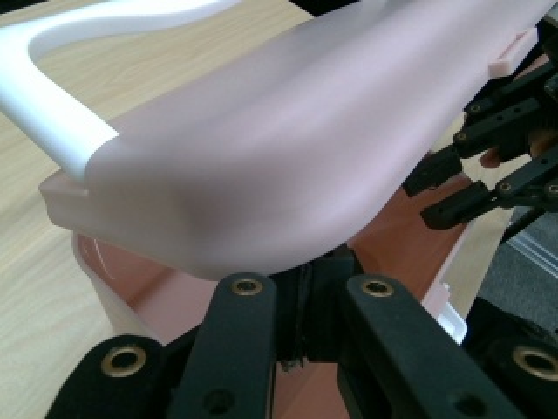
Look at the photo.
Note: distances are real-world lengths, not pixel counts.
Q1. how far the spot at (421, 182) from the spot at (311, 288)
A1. 7.7 inches.

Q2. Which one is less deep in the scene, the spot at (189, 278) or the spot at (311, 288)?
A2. The spot at (311, 288).

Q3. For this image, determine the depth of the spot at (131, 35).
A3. 18.2 inches.

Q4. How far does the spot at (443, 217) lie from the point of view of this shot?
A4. 9.3 inches.

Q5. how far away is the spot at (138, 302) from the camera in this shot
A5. 11.3 inches.

